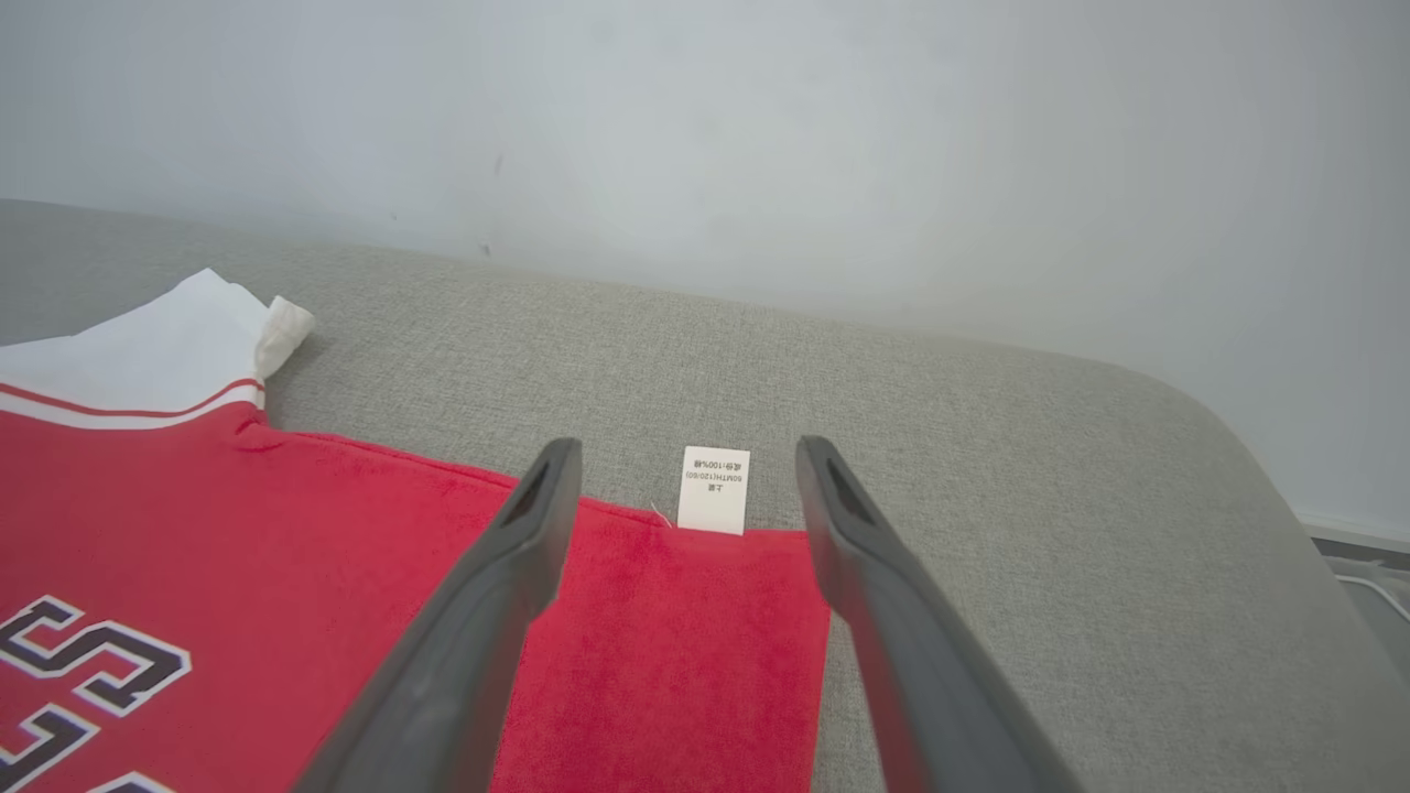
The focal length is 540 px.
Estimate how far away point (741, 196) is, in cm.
46.3
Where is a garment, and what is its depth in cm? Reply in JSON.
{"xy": [232, 549], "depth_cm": 18.9}
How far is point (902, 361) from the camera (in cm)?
33.2
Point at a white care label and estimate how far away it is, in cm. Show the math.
Location: (717, 466)
Endpoints: (709, 530), (717, 449)
Apparent span = sqrt((717 - 709)^2 + (530 - 449)^2) = 81 px
Actual span: about 3.1 cm
Distance = focal length * actual span / apparent span = 540 * 3.1 / 81 = 20.7 cm
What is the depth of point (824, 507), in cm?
8.7
